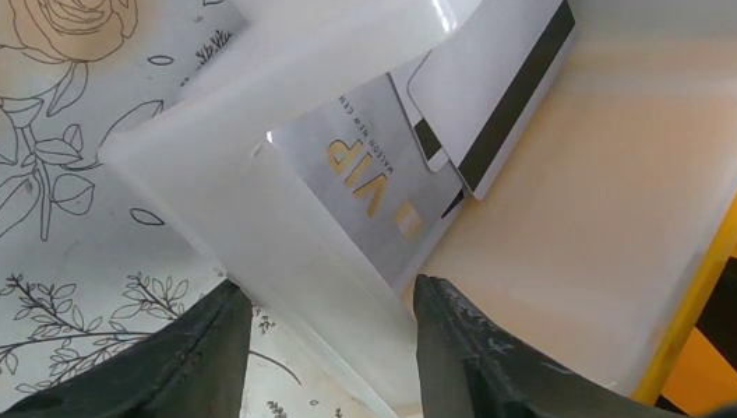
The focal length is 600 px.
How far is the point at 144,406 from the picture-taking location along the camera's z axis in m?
0.069

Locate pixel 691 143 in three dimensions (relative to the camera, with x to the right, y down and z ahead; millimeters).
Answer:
(100, -20, 189)

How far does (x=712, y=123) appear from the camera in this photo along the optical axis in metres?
0.190

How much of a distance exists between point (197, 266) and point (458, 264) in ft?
0.284

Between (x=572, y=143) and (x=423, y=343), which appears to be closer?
(x=423, y=343)

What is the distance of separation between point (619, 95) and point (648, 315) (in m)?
0.090

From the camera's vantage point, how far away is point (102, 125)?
13.2cm

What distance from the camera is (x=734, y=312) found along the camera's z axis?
19.6cm

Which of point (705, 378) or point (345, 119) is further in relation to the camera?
point (705, 378)

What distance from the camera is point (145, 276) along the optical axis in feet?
0.473

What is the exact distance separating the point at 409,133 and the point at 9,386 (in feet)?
0.403

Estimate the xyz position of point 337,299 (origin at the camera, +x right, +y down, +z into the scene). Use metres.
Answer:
(-0.007, 0.020, 0.133)

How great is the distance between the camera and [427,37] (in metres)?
0.090

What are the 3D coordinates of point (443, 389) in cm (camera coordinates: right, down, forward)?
(1.3, 3.2, 10.8)

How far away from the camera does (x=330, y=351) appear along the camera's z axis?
5.65 inches

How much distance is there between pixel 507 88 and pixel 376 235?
0.242 feet

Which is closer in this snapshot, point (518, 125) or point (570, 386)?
point (570, 386)

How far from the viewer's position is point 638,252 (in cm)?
17.2

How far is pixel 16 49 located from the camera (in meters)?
0.118

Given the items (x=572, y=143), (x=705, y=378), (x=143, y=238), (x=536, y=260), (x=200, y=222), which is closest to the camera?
(x=200, y=222)

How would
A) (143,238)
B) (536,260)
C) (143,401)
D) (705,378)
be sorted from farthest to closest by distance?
(705,378), (536,260), (143,238), (143,401)

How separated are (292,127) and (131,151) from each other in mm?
54

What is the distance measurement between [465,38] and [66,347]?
144mm
